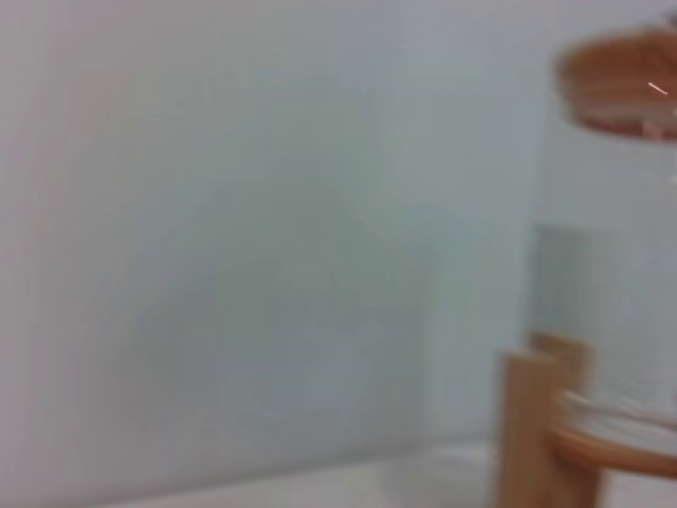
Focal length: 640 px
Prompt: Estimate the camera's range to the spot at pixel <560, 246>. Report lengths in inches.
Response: 15.7 inches

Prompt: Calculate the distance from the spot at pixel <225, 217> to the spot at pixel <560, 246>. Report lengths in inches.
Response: 9.1 inches

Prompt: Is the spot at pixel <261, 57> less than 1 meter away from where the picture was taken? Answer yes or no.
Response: yes

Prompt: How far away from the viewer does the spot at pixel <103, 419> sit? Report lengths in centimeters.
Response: 44.0 centimeters

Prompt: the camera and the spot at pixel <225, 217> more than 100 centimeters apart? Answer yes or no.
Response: no

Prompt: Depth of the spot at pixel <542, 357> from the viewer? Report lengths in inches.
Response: 14.4 inches

